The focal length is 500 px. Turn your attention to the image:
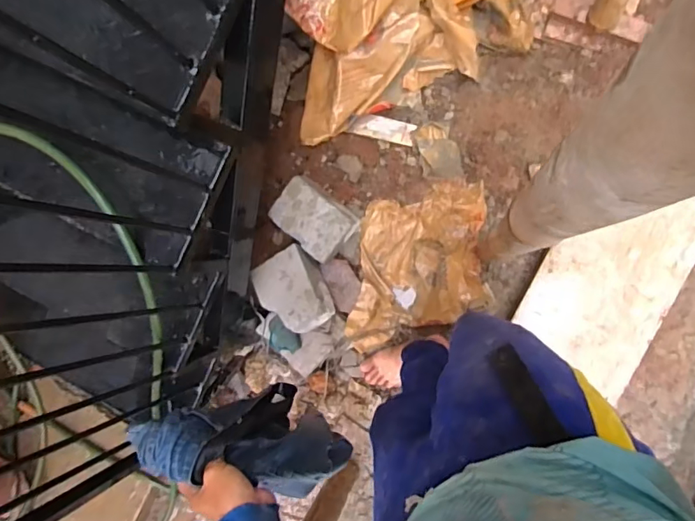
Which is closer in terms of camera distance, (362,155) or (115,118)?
(115,118)

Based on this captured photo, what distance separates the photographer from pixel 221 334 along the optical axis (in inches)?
47.37

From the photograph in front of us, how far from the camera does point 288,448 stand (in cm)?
67.3

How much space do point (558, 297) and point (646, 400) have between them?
12.89 inches

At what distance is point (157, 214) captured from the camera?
882 mm

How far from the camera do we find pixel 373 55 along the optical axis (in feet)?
3.943

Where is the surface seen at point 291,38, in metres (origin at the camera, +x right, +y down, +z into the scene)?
(-0.162, -0.645, 1.452)

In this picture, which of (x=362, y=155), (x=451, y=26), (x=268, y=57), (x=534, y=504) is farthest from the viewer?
(x=362, y=155)

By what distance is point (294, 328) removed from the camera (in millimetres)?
1251

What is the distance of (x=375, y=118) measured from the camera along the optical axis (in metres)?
1.303

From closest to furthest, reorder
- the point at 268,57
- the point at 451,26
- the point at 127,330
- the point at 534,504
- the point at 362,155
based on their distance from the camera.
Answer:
1. the point at 534,504
2. the point at 268,57
3. the point at 127,330
4. the point at 451,26
5. the point at 362,155

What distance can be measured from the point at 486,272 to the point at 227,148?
0.794 metres

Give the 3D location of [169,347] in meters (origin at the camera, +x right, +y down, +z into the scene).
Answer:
(-0.374, 0.183, 1.050)

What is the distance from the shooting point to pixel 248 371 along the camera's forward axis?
4.766 feet

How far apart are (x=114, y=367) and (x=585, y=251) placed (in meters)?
1.202

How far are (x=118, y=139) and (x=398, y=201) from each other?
2.309 ft

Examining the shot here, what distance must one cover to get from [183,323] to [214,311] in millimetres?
69

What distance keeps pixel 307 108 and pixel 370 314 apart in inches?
22.58

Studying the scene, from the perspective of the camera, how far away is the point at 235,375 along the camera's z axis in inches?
57.55

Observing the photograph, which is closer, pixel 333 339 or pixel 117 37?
pixel 117 37

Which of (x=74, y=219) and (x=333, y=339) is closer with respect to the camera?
(x=74, y=219)

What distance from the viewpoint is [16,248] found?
45.35 inches

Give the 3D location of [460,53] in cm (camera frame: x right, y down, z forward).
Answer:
(27.3, -49.9, 120.6)
